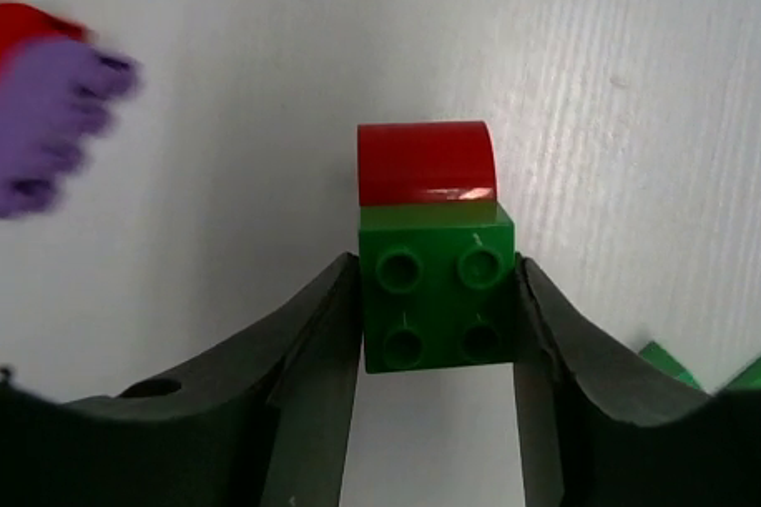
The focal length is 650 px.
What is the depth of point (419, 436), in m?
0.239
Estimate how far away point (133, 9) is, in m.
0.222
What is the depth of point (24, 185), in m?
0.203
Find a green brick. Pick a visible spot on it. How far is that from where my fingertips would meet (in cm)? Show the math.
Where the fingertips would meet: pixel (439, 271), depth ≈ 14.9 cm
Green brick: pixel (436, 271), depth ≈ 13.3 cm
Ahead = object depth − fingertip depth = 13.3 − 14.9 = -1.6 cm
Right of the fingertips ≈ 0.0 cm
Down from the fingertips ≈ -0.2 cm
Straight-line distance = √(ahead² + right² + down²) = √((-1.6)² + 0.0² + (-0.2)²) = 1.6 cm
